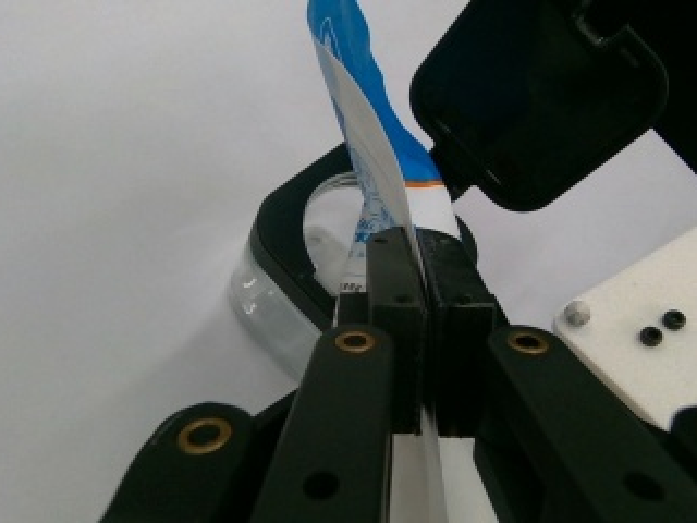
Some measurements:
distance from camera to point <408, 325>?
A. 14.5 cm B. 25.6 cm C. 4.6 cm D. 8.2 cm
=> D.
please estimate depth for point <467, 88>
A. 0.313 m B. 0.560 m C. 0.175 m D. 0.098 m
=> C.
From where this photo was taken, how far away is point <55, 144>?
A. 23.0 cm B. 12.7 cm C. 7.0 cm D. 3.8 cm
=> A.
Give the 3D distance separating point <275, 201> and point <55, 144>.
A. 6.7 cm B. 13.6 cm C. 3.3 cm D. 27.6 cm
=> B.
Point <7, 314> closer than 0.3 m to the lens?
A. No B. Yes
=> B.
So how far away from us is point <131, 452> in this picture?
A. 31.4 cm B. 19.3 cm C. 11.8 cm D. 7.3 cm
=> B.
